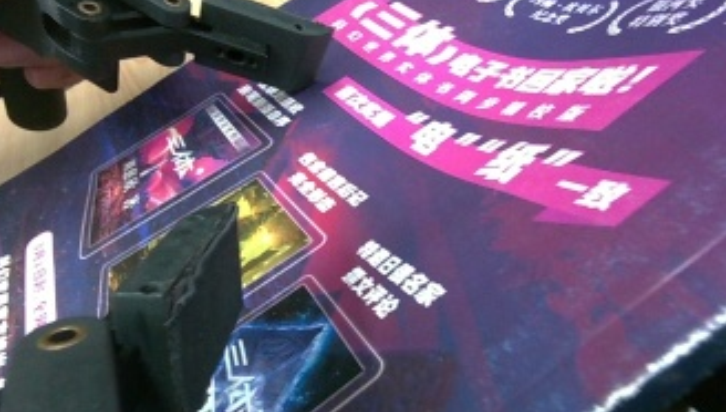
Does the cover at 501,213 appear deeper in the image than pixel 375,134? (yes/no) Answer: No
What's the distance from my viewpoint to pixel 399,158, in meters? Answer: The depth is 0.126 m.
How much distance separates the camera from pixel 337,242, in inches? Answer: That's 4.6 in.
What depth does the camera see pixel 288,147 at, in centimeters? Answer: The camera is 14.3 cm from pixel 288,147.
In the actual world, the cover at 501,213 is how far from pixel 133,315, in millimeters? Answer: That's roughly 73 mm.
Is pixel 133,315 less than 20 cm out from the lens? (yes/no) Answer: Yes
